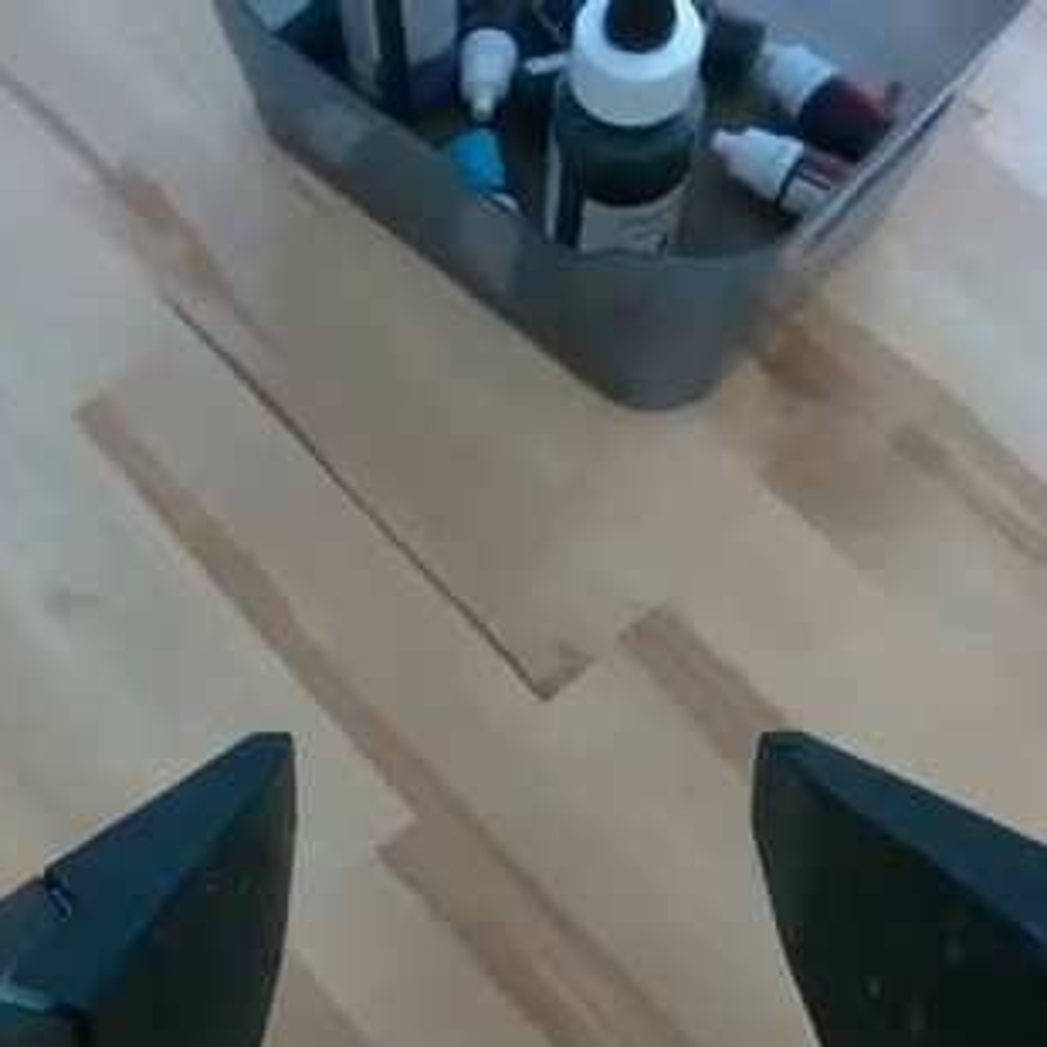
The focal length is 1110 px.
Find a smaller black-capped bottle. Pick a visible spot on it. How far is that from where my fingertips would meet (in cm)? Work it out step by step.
Where the fingertips would meet: at (553, 797), depth ≈ 10.9 cm
Smaller black-capped bottle: at (628, 89), depth ≈ 23.6 cm
Ahead = object depth − fingertip depth = 23.6 − 10.9 = 12.7 cm
Right of the fingertips ≈ 2.9 cm
Down from the fingertips ≈ -13.0 cm
Straight-line distance = √(ahead² + right² + down²) = √(12.7² + 2.9² + (-13.0)²) = 18.4 cm
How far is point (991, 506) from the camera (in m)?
0.304
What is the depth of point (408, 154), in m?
0.298
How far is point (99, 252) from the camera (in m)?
0.342
